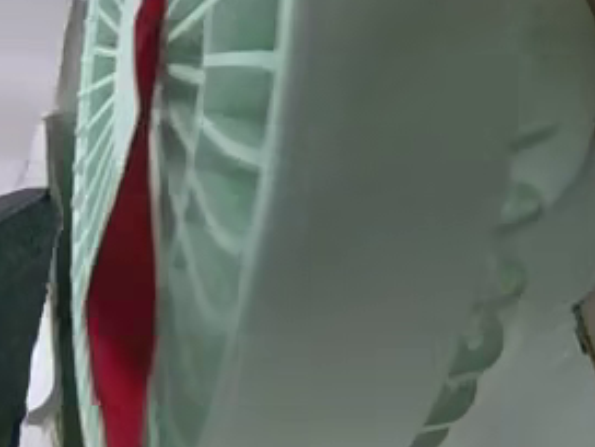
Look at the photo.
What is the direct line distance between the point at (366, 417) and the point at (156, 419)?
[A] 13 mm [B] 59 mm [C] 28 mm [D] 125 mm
C

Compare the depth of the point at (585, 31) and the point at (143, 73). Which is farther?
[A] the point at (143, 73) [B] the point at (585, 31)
B

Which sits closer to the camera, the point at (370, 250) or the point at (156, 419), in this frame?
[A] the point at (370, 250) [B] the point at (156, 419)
A

